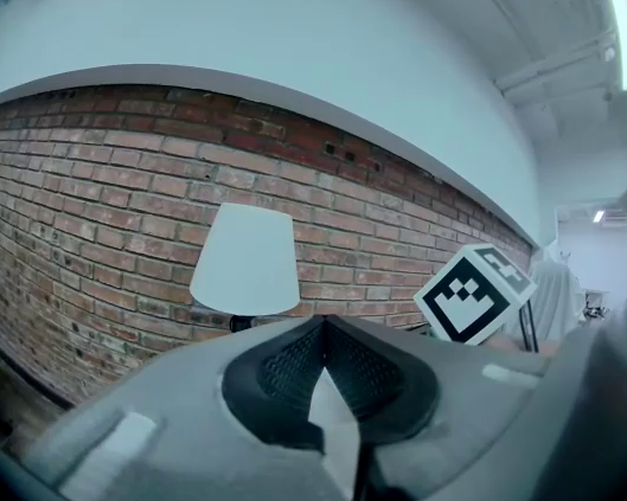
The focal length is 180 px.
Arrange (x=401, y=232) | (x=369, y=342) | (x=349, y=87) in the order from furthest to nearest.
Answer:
(x=401, y=232)
(x=349, y=87)
(x=369, y=342)

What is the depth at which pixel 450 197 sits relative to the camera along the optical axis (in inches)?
29.11

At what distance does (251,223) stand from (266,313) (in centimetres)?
14.5

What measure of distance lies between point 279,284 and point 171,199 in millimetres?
405

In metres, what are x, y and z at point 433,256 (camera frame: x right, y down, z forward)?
(0.552, 0.038, 0.731)

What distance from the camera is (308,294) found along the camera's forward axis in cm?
56.7

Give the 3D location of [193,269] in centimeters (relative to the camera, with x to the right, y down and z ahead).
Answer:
(-33.5, 5.9, 45.9)

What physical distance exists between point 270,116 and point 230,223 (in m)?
0.41

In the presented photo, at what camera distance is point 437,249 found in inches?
29.06

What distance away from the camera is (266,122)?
1.514ft

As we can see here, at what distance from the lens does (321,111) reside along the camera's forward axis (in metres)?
0.42

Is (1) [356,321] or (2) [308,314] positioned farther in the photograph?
(2) [308,314]

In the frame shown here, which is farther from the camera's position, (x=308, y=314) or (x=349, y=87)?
(x=308, y=314)

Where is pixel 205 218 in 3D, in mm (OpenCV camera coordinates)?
(-300, -83, 454)

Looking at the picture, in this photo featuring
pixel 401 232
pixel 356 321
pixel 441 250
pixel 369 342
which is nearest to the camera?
pixel 369 342

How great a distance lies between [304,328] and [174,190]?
0.54 m

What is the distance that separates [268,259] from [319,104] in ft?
1.39

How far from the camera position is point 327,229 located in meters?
0.56

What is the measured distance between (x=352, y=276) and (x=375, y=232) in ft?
0.58

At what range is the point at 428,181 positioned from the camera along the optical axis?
67.9 cm

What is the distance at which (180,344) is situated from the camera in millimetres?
464

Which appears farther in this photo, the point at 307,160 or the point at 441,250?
the point at 441,250

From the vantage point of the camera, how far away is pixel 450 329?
0.12 m
